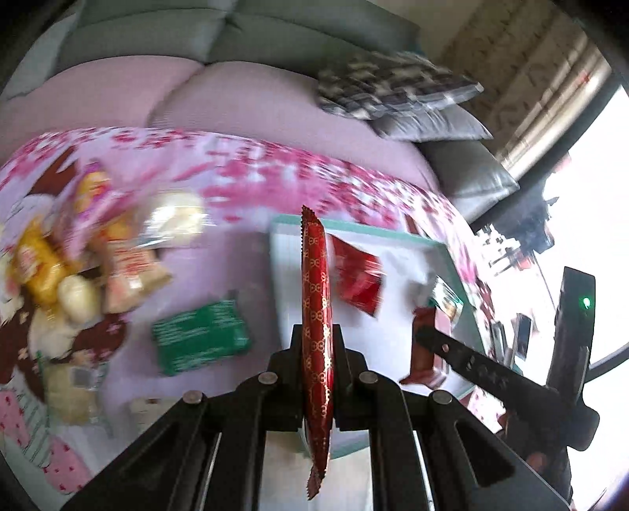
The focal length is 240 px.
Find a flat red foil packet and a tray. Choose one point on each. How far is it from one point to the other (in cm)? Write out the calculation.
Flat red foil packet: pixel (316, 314), depth ≈ 8.7 cm
Tray: pixel (277, 275), depth ≈ 21.8 cm
Difference across the image ≈ 3.6 cm
Depth difference = 21.8 − 8.7 = 13.1 cm
Straight-line distance = √(difference across the image² + depth difference²) = √(3.6² + 13.1²) = 13.6 cm
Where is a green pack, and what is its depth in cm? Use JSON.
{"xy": [200, 342], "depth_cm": 15.8}
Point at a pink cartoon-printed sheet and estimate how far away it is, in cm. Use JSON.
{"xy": [244, 165], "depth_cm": 30.1}
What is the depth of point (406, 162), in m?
0.540
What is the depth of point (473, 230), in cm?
103.0
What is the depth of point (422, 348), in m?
0.182
